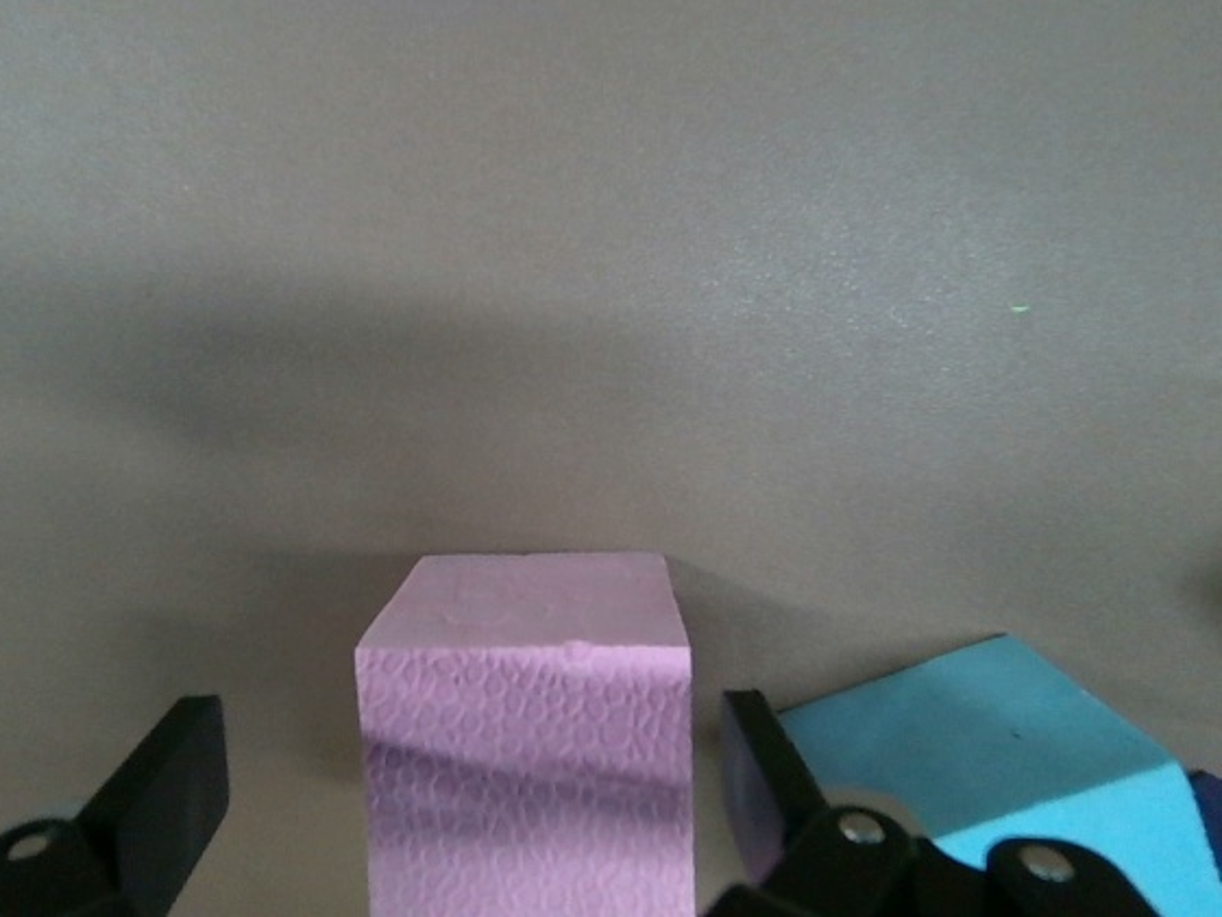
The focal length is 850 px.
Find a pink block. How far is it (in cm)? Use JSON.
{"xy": [521, 682], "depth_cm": 14.1}
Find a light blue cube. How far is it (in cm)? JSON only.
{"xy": [983, 737], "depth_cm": 17.3}
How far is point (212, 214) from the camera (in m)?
0.205
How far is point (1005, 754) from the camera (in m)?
0.166
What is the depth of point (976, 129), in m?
0.193
